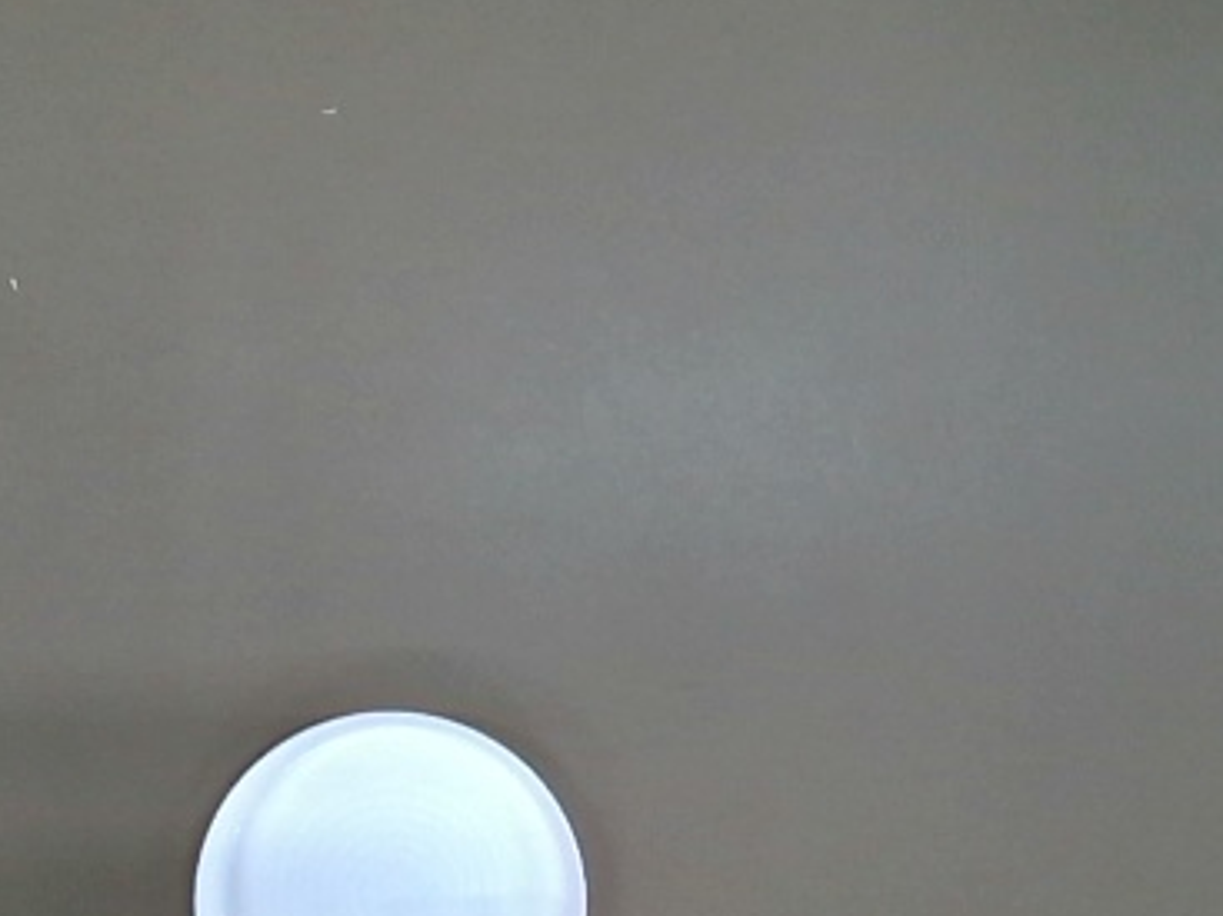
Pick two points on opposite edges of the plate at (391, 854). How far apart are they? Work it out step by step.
True size ~ 18.4 cm
Edges: (198, 904), (584, 904)
Size in the image = 584 - 198 = 386 px
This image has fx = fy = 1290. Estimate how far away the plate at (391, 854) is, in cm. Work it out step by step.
Distance = focal length * true size / size in the image = 1290 * 18.4 / 386 = 61.5 cm
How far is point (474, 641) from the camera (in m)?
0.619
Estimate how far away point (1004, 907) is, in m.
0.638
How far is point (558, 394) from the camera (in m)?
0.612
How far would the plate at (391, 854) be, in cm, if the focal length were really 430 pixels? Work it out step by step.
Distance = focal length * true size / size in the image = 430 * 18.4 / 386 = 20.5 cm
